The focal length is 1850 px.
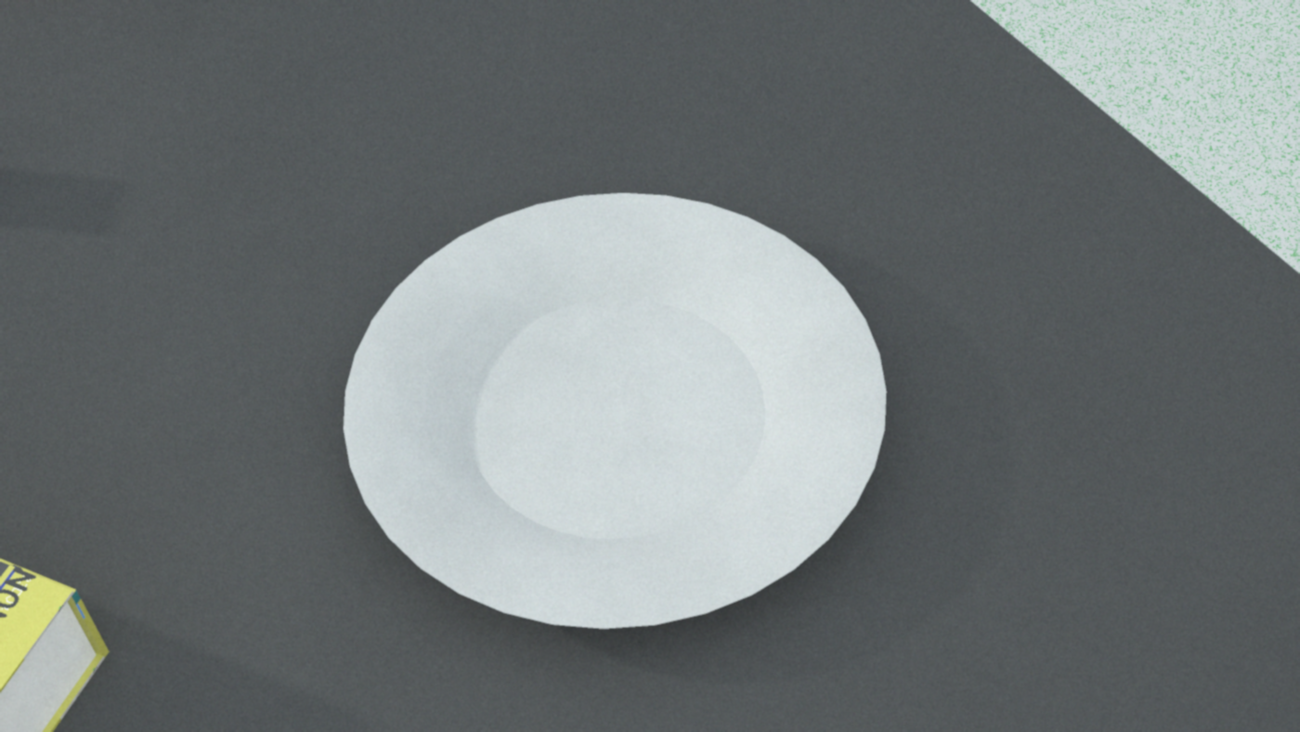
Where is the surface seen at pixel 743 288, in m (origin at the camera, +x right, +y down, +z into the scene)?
(0.027, -0.023, 0.543)

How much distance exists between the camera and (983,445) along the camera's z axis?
0.519 m

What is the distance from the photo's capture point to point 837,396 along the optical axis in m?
0.516

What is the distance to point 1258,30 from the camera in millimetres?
1891

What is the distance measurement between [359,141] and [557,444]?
14.2cm

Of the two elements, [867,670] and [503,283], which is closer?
[867,670]

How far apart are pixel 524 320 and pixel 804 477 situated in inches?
3.97

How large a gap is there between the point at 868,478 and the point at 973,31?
0.649 feet

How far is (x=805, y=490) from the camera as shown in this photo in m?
0.497

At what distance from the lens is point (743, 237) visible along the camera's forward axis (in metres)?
0.551

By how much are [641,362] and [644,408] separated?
16 mm

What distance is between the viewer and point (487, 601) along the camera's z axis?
18.75 inches

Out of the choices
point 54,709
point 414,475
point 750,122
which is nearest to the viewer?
point 54,709

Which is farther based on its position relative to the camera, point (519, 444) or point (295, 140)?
point (295, 140)

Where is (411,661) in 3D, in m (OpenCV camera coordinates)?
(-0.062, 0.077, 0.482)

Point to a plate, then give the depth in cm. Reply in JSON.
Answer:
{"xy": [615, 411], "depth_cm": 52.5}

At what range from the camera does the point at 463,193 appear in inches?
23.00

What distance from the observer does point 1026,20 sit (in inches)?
75.20
